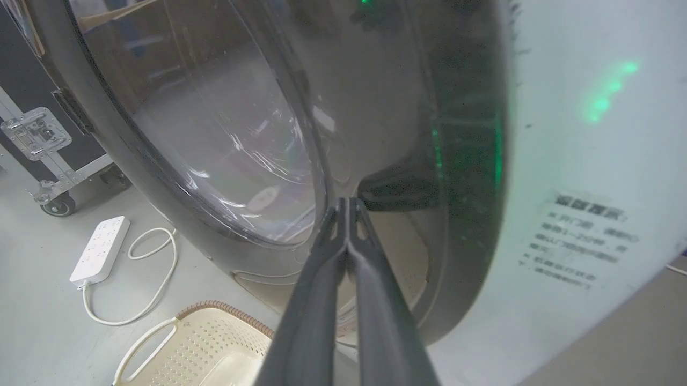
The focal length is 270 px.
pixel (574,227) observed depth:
0.10 m
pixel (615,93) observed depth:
0.07 m
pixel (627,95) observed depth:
0.07 m
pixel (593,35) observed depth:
0.06 m
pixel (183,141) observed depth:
0.35 m
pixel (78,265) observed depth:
0.72 m
